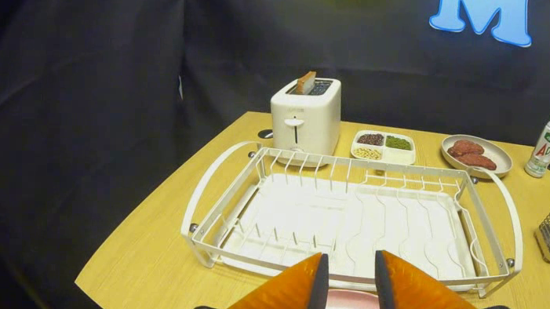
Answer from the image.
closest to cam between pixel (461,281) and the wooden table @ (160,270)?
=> Pixel (461,281).
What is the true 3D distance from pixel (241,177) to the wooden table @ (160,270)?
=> Approx. 217 millimeters.
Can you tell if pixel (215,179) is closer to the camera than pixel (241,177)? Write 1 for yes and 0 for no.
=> 0
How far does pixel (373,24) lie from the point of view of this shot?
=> Approx. 629 millimeters.
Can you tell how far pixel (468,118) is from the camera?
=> Approx. 646 millimeters.
